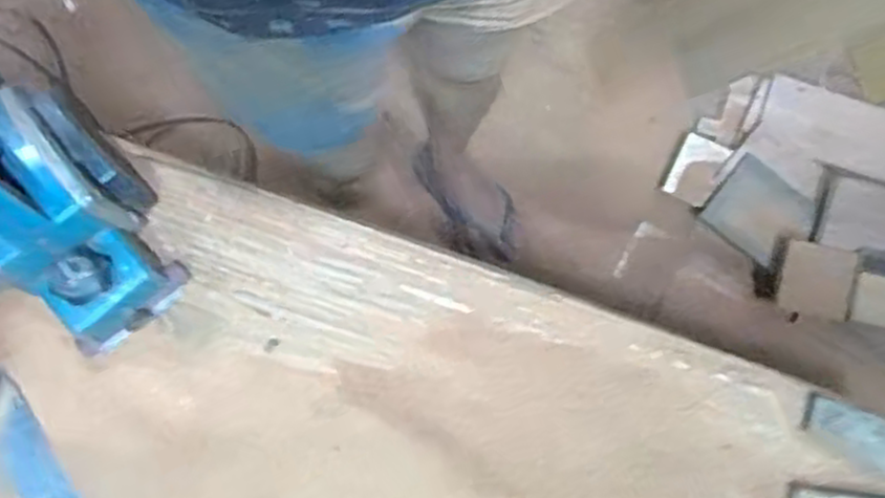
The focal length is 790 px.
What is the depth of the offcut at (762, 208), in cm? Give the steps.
Endpoints: (724, 174), (805, 236)
Physical size ≈ 16.4 cm
Size in pixels = √((805 − 724)² + (236 − 174)²) = 102 px
Depth = focal length × physical size ÷ size in pixels = 790 × 16.4 ÷ 102 = 127.0 cm
